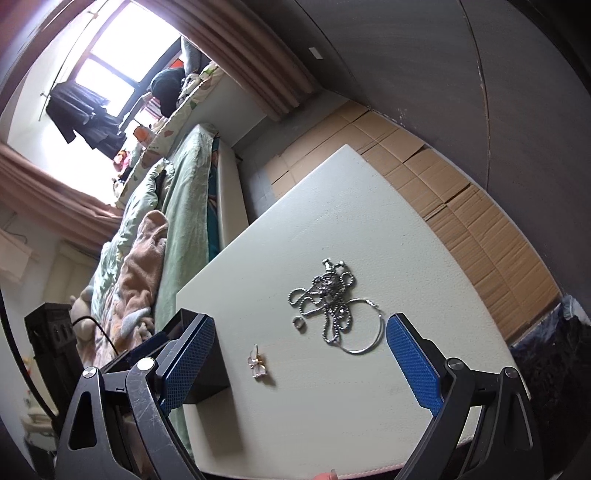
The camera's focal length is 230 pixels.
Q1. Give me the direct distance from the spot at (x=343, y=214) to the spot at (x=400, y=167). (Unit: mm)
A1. 656

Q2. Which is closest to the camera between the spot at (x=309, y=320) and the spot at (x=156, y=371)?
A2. spot at (x=156, y=371)

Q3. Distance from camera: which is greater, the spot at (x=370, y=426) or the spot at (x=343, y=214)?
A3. spot at (x=343, y=214)

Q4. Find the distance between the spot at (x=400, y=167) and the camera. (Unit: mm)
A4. 748

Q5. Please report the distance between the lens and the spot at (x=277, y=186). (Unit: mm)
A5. 1170

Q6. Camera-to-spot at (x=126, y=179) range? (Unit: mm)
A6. 1733

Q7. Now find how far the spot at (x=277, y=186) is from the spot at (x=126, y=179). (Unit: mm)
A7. 1784

